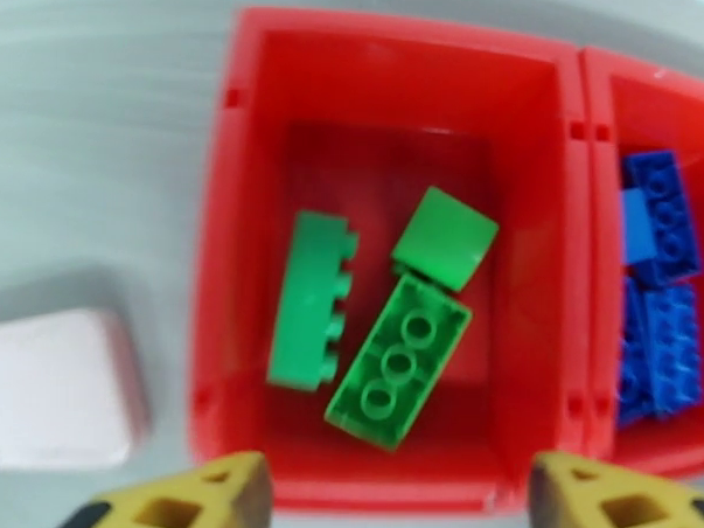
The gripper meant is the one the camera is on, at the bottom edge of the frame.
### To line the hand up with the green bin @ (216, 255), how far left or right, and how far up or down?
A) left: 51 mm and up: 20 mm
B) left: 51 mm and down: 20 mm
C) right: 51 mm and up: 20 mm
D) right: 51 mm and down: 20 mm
A) left: 51 mm and up: 20 mm

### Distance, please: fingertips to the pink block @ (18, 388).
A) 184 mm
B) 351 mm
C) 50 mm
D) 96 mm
A) 184 mm

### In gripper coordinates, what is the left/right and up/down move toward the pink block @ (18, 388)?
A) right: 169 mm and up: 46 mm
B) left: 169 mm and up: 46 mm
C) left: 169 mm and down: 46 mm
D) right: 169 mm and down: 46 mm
C) left: 169 mm and down: 46 mm

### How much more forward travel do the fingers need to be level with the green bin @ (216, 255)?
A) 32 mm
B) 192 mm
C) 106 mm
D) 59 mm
D) 59 mm

